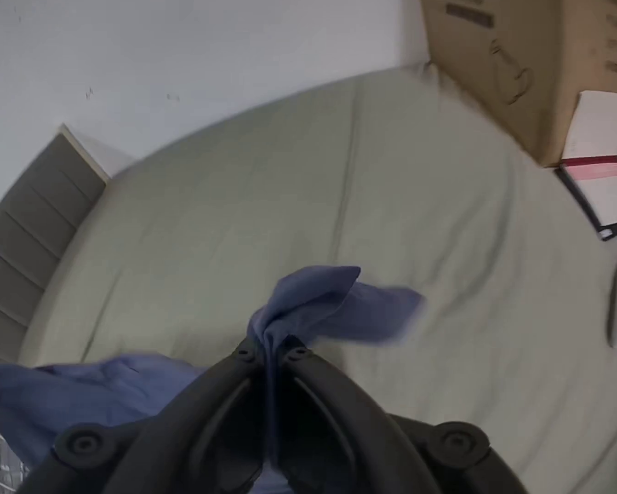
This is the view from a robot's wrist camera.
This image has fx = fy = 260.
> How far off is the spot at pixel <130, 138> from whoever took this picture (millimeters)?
The camera is 888 mm from the spot at pixel <130, 138>.
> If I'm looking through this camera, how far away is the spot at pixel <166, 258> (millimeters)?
It's about 485 mm away.
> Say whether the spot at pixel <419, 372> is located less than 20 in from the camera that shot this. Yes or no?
Yes
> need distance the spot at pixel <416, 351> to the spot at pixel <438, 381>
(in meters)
~0.044 m
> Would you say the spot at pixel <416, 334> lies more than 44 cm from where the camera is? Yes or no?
No
